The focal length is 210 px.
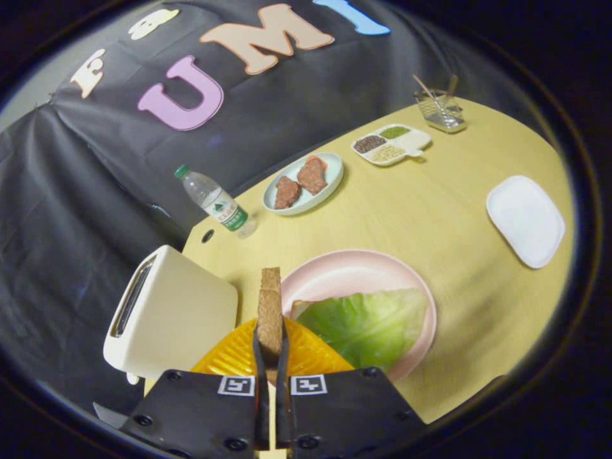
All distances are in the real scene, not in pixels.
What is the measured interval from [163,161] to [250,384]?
885 mm

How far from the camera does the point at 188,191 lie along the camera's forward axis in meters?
0.382

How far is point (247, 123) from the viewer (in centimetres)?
63.7

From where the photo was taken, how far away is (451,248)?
212 millimetres

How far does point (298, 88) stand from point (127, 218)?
0.874 metres

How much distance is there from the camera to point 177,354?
0.549 feet

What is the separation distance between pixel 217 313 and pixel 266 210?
0.323 m

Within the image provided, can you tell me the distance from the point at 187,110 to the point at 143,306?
76.1 cm

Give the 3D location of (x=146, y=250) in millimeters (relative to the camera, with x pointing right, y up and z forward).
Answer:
(-651, -96, 674)

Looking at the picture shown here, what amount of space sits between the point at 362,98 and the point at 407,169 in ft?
1.542

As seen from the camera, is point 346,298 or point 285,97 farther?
point 285,97

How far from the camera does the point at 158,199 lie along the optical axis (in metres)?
0.718

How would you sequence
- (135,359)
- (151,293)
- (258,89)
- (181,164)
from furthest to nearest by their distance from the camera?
(181,164) > (258,89) > (151,293) > (135,359)

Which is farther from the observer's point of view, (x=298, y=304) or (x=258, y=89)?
(x=258, y=89)

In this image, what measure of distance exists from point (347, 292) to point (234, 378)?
204 mm

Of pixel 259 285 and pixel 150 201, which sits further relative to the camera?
pixel 150 201

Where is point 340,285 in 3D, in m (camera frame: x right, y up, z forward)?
(0.046, -0.081, 0.257)

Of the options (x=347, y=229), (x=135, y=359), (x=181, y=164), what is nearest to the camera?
(x=135, y=359)

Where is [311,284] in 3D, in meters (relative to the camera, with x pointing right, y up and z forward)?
(0.009, -0.085, 0.279)

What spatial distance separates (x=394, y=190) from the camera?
0.339 meters

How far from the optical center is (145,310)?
164 mm

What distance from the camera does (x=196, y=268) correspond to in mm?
271

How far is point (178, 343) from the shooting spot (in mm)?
178
